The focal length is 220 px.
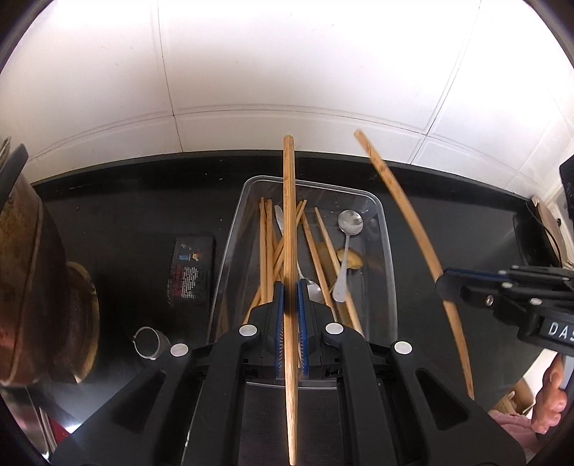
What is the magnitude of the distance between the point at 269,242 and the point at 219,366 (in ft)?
0.743

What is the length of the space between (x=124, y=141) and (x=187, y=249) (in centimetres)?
22.2

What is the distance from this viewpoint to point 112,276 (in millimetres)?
245

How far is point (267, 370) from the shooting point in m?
0.067

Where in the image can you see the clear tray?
(389, 258)

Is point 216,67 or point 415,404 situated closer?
point 415,404

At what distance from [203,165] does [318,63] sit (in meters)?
0.238

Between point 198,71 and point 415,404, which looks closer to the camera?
point 415,404

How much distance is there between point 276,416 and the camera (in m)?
0.200

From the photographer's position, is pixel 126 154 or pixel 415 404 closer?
pixel 415 404

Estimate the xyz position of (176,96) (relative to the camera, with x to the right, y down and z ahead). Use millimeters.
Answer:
(-153, -194, 233)

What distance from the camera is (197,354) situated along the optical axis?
68 mm

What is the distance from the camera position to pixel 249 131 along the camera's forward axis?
0.306 m

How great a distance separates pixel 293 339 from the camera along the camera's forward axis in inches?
4.71

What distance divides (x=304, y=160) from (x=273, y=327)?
1.016 feet

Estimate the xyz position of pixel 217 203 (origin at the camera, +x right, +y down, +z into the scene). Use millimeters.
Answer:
(-111, -52, 340)

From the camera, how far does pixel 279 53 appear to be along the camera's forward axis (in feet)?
0.670

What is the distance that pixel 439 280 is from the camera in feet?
0.406
